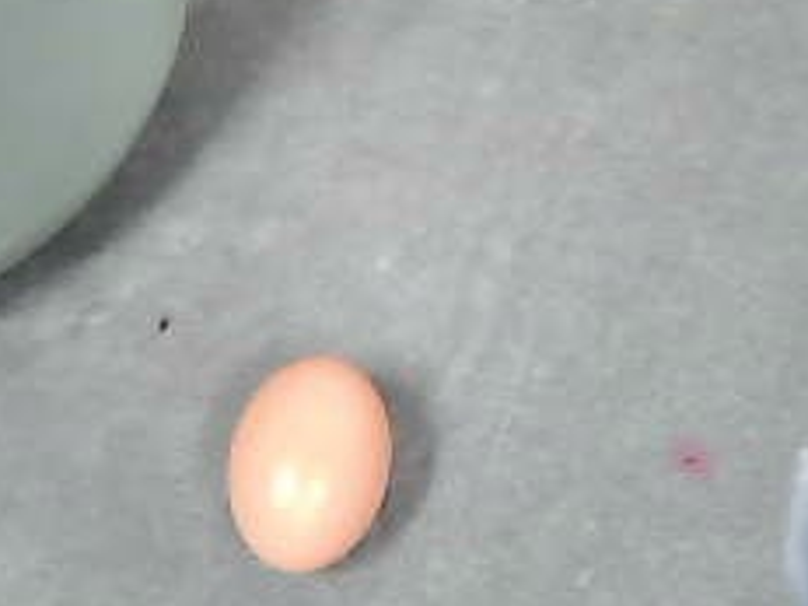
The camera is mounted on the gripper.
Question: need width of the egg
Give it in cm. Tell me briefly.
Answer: Approximately 4.2 centimeters.

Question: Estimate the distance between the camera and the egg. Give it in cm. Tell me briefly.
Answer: Roughly 40.3 centimeters.

